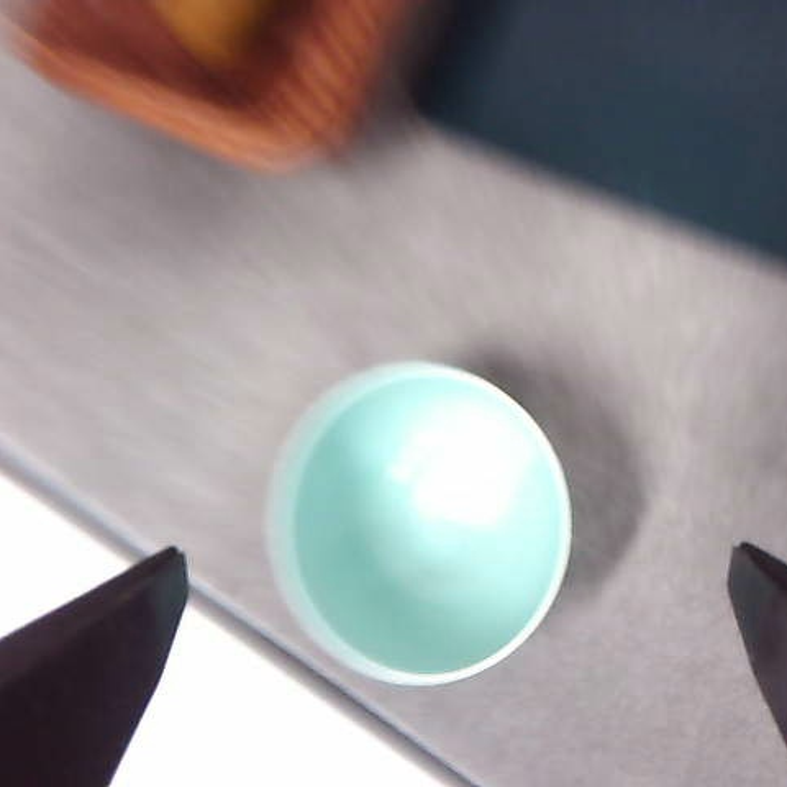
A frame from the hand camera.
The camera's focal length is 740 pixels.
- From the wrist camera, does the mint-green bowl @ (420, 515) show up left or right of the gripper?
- left
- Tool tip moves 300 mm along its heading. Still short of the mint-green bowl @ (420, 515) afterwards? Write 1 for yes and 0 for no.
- 0
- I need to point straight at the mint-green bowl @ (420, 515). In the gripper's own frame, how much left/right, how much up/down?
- left 17 mm and down 103 mm
